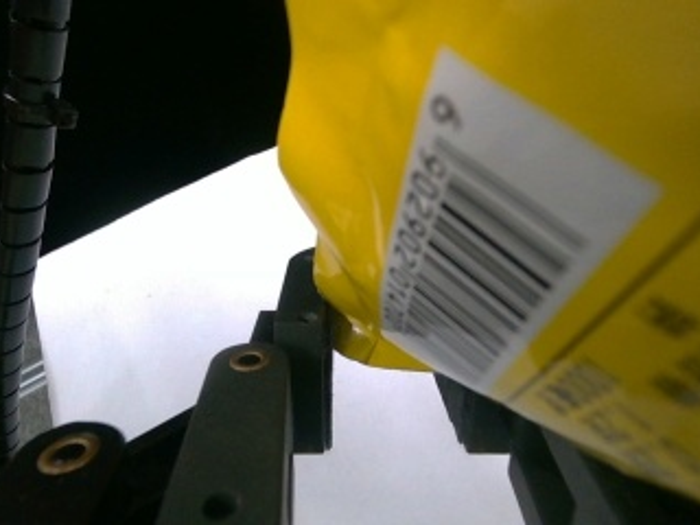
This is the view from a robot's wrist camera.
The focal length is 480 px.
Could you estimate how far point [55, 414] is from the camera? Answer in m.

0.250 metres

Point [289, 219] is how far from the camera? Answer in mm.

321 millimetres

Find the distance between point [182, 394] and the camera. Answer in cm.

24.4 centimetres

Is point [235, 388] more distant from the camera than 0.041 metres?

yes

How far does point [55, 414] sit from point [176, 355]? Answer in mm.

69 millimetres

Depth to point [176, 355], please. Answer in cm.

26.2 centimetres

